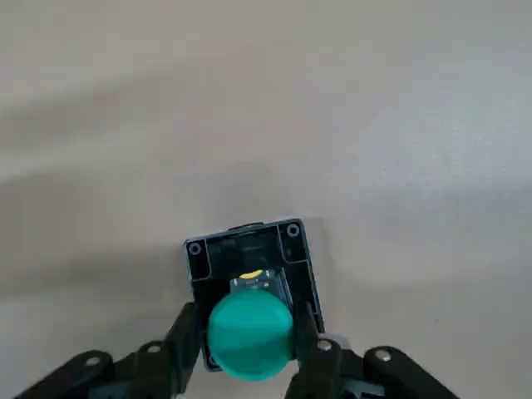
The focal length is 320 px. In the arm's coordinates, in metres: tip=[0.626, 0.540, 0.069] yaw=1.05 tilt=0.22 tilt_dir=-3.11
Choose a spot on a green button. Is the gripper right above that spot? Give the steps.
Green button: at (250, 335)
Going straight down, the gripper lands at: (249, 313)
Gap right in the picture ≈ 0.003 m
Gap up in the picture ≈ -0.005 m
Picture right, in the arm's axes = (cos(yaw), sin(yaw)) = (cos(1.05), sin(1.05)) = (0.498, 0.867)
Picture up, in the arm's axes = (-sin(yaw), cos(yaw)) = (-0.867, 0.498)
Move = gap right · picture right + gap up · picture up = 0.003 · (0.498, 0.867) + (-0.005) · (-0.867, 0.498) = (0.006, 0.000) m
New position = tip + move = (0.626, 0.540) + (0.006, 0.000) = (0.632, 0.540) m
Distance to move = √(0.006² + 0.000²) = 0.006 m
Lined up (within 0.02 m)? 0.006 < 0.02, so yes
